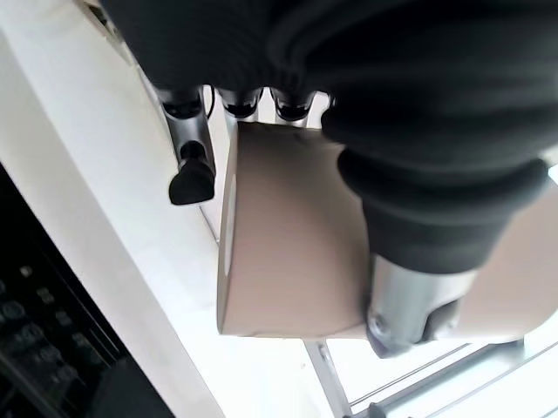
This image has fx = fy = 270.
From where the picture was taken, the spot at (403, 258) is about 7 cm away.
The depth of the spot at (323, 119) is 7 cm.
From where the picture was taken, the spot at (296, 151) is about 10 cm away.
